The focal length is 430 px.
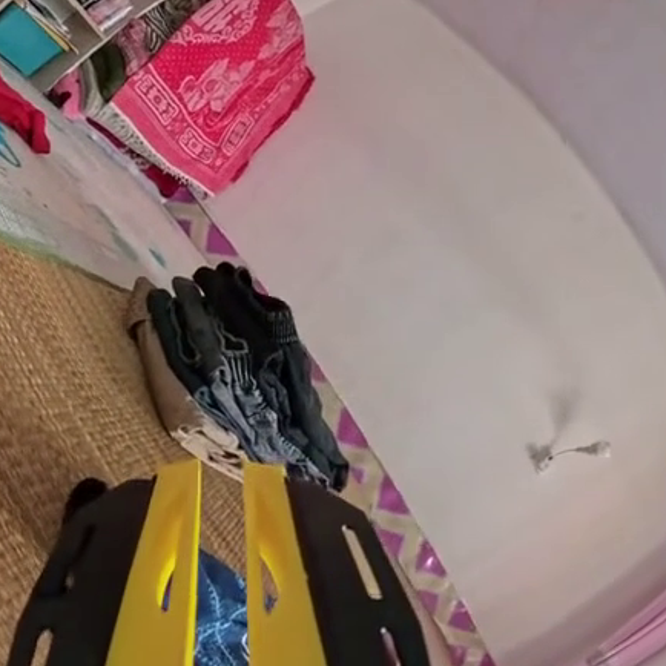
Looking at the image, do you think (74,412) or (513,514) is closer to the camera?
(74,412)

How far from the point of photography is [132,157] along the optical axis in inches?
102.33

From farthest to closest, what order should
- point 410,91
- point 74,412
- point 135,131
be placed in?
point 410,91 > point 135,131 > point 74,412

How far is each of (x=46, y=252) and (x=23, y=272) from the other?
0.497ft

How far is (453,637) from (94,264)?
3456 mm

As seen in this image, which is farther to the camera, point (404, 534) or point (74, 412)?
point (404, 534)

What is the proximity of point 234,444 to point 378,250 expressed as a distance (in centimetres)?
248.2

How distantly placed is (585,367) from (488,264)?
0.988m

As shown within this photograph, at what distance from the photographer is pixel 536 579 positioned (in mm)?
2831

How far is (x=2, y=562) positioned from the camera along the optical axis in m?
0.227

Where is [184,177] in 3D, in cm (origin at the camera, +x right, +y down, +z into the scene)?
(-96.1, -113.2, 288.0)

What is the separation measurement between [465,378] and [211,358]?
2539 millimetres

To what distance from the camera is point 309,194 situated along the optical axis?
10.538 ft

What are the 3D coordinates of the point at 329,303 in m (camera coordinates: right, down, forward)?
(-0.022, -0.214, 3.132)

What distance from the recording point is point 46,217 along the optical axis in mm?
840

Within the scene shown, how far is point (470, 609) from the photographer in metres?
2.812

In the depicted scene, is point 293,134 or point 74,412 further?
point 293,134

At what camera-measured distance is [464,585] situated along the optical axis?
2867 mm

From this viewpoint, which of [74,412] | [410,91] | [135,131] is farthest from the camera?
[410,91]

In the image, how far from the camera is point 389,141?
3.199 meters

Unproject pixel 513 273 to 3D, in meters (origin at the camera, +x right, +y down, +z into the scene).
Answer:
(1.274, -0.461, 3.039)

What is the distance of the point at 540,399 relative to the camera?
296.7 cm

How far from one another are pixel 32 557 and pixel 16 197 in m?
0.798
